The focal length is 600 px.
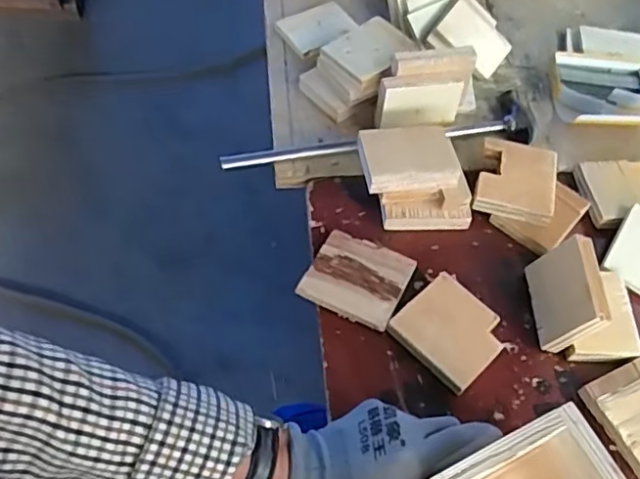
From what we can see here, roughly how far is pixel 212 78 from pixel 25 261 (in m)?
0.604

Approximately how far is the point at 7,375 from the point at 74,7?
4.697 feet

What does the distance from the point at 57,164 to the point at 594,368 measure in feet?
4.092

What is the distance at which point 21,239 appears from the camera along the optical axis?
4.410ft

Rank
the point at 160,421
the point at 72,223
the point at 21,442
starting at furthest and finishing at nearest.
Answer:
1. the point at 72,223
2. the point at 160,421
3. the point at 21,442

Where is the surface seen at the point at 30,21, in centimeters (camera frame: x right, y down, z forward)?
(-66.0, -49.5, 145.6)

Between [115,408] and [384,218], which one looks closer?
[115,408]

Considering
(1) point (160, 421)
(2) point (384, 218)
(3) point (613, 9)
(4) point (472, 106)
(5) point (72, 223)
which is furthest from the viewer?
(5) point (72, 223)

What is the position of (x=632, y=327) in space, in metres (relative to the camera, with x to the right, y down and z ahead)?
(0.297, 0.084, 0.542)

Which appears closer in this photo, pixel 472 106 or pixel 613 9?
pixel 472 106

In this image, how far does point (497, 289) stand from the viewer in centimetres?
58.6

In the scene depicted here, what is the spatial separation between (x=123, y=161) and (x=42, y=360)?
1140 mm

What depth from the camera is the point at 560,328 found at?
0.522m

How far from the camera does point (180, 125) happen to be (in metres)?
1.472

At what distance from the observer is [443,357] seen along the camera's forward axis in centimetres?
52.1

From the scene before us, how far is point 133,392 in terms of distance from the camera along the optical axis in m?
0.383

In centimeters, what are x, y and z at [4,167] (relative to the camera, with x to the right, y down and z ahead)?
(-69.3, -15.5, 137.9)

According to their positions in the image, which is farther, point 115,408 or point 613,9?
point 613,9

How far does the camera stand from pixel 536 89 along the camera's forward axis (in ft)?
2.456

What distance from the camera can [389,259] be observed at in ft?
1.908

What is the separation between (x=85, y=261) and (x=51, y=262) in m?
0.069

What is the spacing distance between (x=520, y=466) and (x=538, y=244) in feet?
0.816

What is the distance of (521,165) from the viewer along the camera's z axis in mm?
628
